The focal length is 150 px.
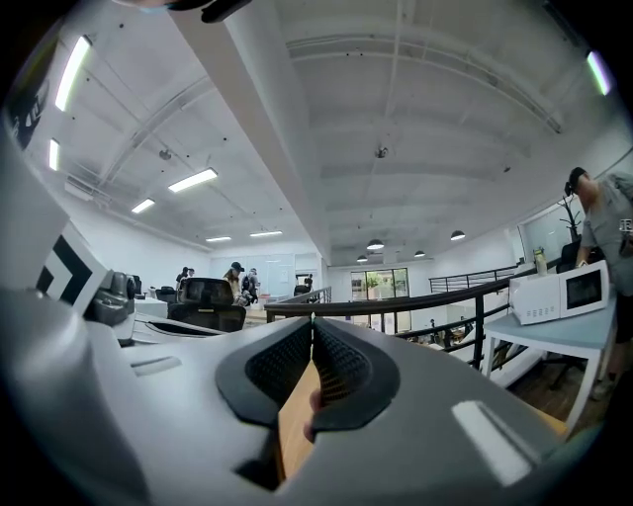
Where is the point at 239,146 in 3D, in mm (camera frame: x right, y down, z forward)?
(-1548, -2047, 2468)

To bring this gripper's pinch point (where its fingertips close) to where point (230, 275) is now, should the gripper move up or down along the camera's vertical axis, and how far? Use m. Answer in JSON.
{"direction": "down", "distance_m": 0.401}

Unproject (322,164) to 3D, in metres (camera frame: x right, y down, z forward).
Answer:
(0.139, -1.906, 3.132)

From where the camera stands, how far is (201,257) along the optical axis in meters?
5.772

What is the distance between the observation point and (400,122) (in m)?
1.986

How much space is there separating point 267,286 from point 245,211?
290.5cm

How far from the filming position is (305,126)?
2.201 metres

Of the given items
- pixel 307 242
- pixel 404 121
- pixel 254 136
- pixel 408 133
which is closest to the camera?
pixel 254 136

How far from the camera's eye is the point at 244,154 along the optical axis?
2.681 metres

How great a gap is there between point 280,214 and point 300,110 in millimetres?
3936

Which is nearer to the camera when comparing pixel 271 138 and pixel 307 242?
pixel 271 138

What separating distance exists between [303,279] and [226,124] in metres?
5.100

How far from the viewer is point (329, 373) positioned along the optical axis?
77mm

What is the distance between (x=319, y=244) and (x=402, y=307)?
327.9 centimetres

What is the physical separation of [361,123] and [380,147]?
0.803m

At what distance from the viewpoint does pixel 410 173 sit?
3.240 metres

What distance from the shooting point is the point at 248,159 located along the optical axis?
2.840m

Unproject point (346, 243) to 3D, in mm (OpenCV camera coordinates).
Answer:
(1382, -217, 6815)

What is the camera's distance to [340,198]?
4.430 metres

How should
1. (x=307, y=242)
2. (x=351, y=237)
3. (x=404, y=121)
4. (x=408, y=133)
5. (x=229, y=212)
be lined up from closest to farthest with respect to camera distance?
1. (x=404, y=121)
2. (x=408, y=133)
3. (x=229, y=212)
4. (x=307, y=242)
5. (x=351, y=237)

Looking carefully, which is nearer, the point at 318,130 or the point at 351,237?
the point at 318,130

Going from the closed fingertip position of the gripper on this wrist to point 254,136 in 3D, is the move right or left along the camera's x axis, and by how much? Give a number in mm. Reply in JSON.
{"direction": "left", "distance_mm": 460}

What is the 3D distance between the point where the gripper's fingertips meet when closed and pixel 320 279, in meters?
5.522

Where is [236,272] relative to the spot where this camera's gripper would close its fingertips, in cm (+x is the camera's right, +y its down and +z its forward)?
(-132.9, 34.9, 220.0)

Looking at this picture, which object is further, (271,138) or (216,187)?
(216,187)

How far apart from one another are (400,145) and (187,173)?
194.60 inches

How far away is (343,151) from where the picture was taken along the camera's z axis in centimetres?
278.8
